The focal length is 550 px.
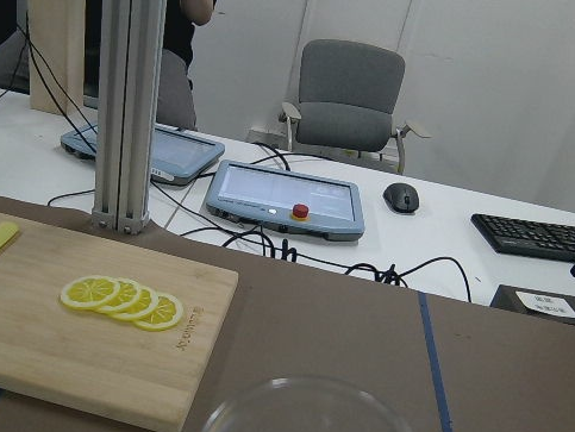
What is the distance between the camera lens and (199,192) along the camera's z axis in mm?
1087

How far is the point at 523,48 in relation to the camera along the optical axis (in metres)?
2.41

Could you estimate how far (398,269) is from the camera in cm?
97.2

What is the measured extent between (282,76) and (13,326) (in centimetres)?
217.6

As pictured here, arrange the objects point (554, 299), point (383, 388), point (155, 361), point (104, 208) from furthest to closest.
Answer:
1. point (554, 299)
2. point (104, 208)
3. point (383, 388)
4. point (155, 361)

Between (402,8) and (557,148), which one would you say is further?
(557,148)

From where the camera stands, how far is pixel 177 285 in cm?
60.1

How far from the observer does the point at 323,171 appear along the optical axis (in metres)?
1.30

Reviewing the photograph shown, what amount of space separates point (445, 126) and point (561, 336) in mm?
1998

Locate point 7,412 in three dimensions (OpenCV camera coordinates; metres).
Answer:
(-0.228, 0.160, 0.430)

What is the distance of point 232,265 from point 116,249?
14.4 centimetres

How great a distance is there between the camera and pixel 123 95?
616 mm

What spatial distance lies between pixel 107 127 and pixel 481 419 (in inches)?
19.98

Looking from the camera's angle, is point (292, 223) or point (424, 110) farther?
point (424, 110)

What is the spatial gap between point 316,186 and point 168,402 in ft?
2.46

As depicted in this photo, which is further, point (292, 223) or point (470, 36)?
point (470, 36)

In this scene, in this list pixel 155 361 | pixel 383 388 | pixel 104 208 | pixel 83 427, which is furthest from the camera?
pixel 104 208

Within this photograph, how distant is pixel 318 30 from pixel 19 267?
82.34 inches

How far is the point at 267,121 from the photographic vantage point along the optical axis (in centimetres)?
262.7

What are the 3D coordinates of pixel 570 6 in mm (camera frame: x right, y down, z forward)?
(1148, -850, 2333)

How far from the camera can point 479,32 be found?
2399 millimetres

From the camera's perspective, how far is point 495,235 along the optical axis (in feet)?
3.75

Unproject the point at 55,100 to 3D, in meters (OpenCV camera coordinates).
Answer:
(-0.552, -0.275, 1.291)
